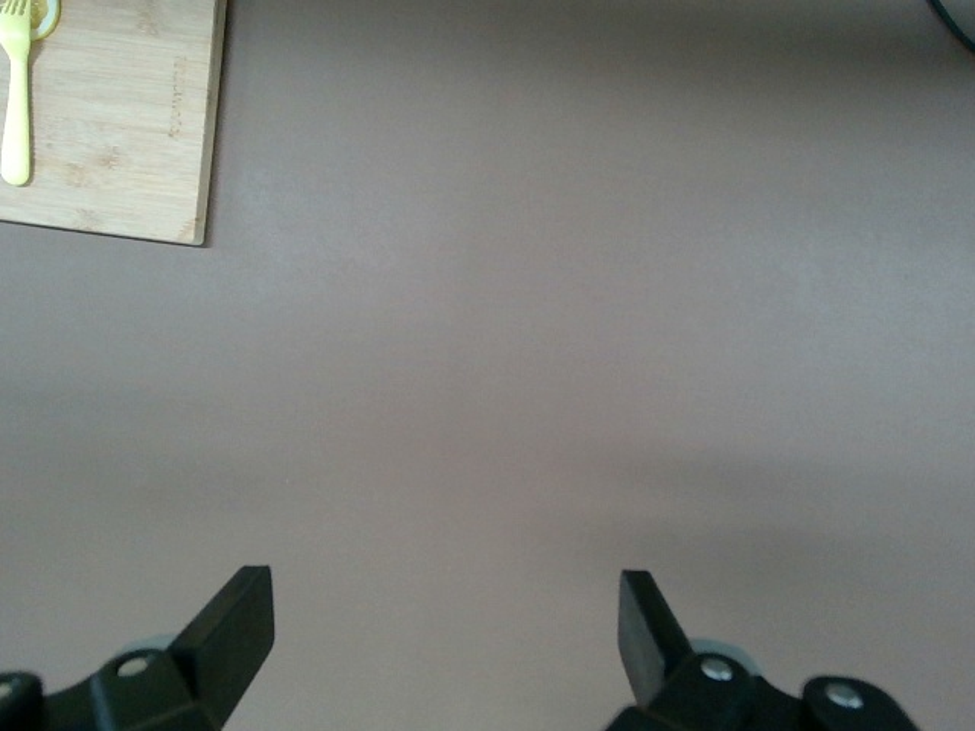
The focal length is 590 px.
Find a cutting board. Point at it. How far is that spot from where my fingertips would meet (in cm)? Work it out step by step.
Where the fingertips would meet: at (452, 582), depth ≈ 16.4 cm
Cutting board: at (127, 72), depth ≈ 51.0 cm
Forward = object depth − fingertip depth = 51.0 − 16.4 = 34.6 cm
Right of the fingertips ≈ -30.8 cm
Down from the fingertips ≈ -31.8 cm
Total distance = √(forward² + right² + down²) = √(34.6² + (-30.8)² + (-31.8)²) = 56.2 cm
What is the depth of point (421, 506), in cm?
54.1
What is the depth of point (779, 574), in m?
0.535
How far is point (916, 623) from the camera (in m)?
0.534
